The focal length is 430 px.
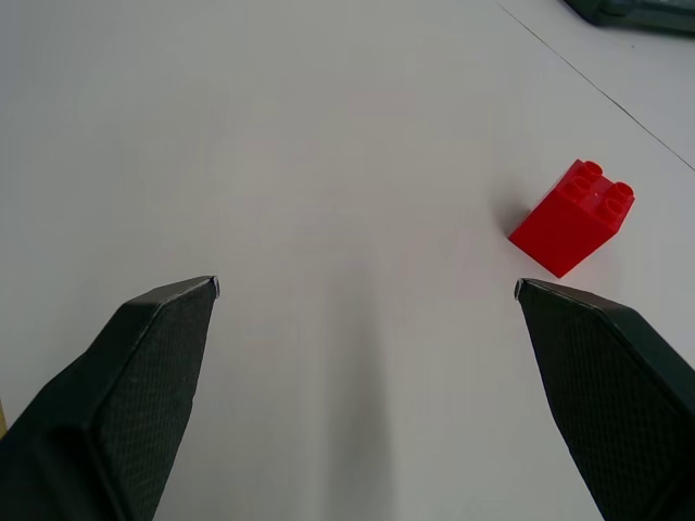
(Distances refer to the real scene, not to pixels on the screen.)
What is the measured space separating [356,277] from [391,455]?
0.069m

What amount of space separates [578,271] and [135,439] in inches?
8.46

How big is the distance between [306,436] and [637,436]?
0.099m

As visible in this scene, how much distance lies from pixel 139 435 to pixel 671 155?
1.219 feet

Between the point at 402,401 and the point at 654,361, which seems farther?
the point at 402,401

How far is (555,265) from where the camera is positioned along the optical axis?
0.676 ft

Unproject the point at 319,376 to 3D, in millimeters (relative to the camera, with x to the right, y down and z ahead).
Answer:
(-8, 42, 151)

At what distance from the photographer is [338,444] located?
140mm

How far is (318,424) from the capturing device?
141mm

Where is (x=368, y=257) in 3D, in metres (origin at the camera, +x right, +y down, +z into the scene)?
(0.011, 0.000, 0.186)

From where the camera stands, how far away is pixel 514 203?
23.0 centimetres

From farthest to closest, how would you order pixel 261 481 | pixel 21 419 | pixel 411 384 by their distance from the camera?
pixel 411 384, pixel 261 481, pixel 21 419

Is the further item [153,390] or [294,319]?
[294,319]

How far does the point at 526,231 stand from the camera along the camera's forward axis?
0.205 m

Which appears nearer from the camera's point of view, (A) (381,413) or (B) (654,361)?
(B) (654,361)

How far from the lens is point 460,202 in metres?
0.220

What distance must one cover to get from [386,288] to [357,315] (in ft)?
0.062

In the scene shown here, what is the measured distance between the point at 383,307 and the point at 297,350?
0.040 meters

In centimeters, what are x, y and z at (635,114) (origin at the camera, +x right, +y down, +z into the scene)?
(22.6, -11.0, 33.0)

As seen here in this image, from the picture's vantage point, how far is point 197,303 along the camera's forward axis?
0.287 feet

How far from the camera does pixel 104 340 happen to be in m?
0.064

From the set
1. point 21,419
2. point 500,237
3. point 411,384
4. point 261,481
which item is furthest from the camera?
point 500,237

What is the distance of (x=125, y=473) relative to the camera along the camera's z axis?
59mm
